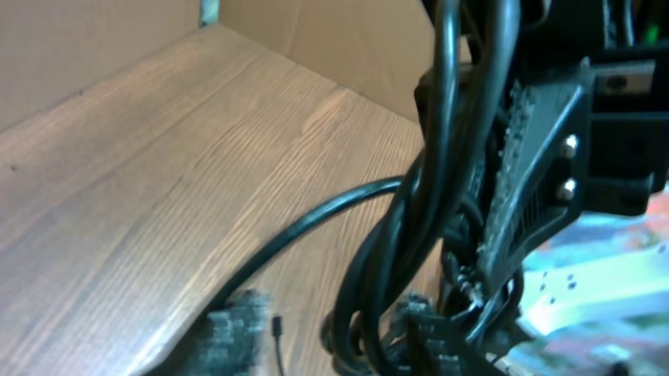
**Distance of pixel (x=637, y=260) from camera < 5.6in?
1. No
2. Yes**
1. No

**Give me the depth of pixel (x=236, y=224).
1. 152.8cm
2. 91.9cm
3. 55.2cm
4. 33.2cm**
3. 55.2cm

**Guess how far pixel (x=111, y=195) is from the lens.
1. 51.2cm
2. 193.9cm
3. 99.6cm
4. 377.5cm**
1. 51.2cm

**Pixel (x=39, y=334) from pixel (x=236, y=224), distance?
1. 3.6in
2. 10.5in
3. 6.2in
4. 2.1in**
2. 10.5in

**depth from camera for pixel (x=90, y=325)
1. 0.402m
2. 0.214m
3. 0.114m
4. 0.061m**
1. 0.402m

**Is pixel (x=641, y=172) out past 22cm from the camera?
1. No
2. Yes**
1. No

